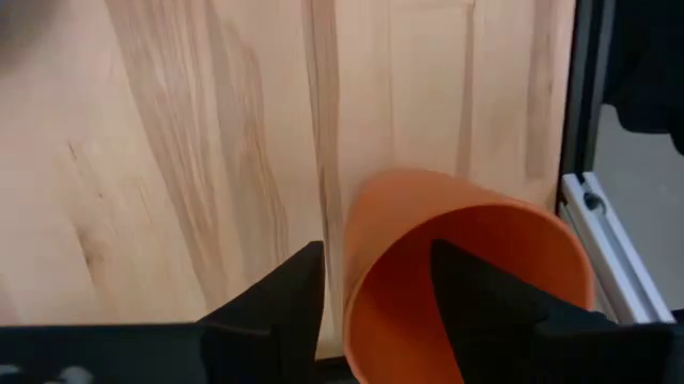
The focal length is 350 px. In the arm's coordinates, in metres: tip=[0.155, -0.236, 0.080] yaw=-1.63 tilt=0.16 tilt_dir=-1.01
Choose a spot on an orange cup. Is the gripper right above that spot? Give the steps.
Orange cup: at (502, 230)
Going straight down, the gripper lands at: (345, 193)
Gap right in the picture ~ 0.053 m
Gap up in the picture ~ -0.001 m
Picture right, in the arm's axes = (cos(yaw), sin(yaw)) = (cos(-1.63), sin(-1.63)) = (-0.059, -0.998)
Picture up, in the arm's axes = (-sin(yaw), cos(yaw)) = (0.998, -0.059)
Move = gap right * picture right + gap up * picture up = 0.053 * (-0.059, -0.998) + (-0.001) * (0.998, -0.059) = (-0.004, -0.053) m
New position = tip + move = (0.155, -0.236) + (-0.004, -0.053) = (0.151, -0.289) m
Distance to move = sqrt((-0.004)**2 + (-0.053)**2) = 0.053 m
Lined up (within 0.02 m)? 0.053 >= 0.02, so no
